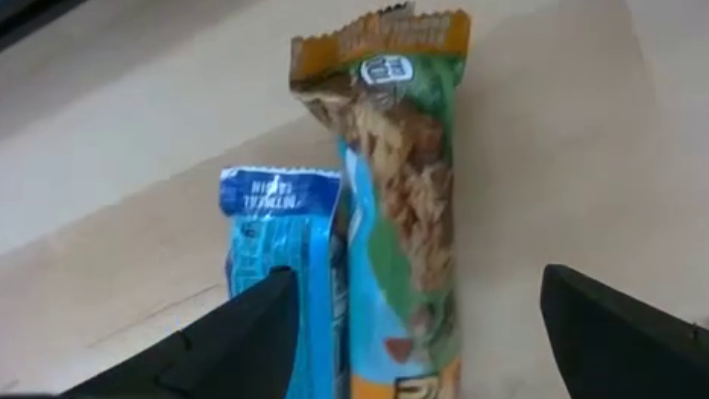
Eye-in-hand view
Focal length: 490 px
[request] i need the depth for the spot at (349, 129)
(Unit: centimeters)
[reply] 10.7 cm
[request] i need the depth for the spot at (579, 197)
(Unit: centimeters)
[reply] 11.9 cm
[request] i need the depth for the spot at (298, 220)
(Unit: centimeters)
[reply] 12.2 cm
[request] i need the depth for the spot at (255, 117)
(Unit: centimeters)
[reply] 13.5 cm
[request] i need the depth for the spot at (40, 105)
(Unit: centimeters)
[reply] 15.1 cm
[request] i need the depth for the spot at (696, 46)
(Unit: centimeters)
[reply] 10.5 cm
